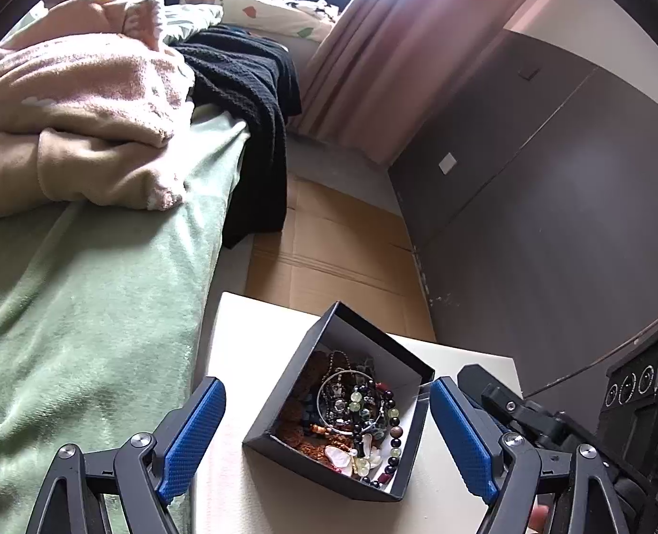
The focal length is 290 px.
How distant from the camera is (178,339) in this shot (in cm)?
20.1

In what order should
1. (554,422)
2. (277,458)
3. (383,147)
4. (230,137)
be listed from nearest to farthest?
1. (554,422)
2. (277,458)
3. (230,137)
4. (383,147)

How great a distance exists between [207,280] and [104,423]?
0.539 ft

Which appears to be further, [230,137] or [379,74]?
[379,74]

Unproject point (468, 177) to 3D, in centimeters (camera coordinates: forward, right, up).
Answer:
(106.6, 56.9, 38.1)

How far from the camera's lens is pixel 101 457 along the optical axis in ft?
0.177

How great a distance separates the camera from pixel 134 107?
0.221 metres

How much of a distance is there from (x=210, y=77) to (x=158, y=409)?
506 millimetres

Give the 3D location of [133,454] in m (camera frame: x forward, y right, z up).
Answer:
(0.056, -0.056, -0.051)

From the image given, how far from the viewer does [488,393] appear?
0.136m

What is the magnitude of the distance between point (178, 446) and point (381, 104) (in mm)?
1559

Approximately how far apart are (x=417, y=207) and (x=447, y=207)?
20.3 centimetres

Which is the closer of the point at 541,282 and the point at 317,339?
the point at 317,339

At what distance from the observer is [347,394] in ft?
0.682

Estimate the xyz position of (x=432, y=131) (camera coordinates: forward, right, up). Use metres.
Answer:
(1.362, 0.542, 0.727)

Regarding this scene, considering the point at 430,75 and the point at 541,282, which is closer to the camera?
the point at 541,282

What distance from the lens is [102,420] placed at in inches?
5.12

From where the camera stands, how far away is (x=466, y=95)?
3.790ft

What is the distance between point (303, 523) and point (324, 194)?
1.190 meters

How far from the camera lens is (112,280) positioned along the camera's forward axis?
19.2 centimetres

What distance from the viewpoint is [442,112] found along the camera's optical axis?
4.298 ft

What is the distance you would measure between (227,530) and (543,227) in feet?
3.212

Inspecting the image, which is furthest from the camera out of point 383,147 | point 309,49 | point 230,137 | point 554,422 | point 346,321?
point 383,147
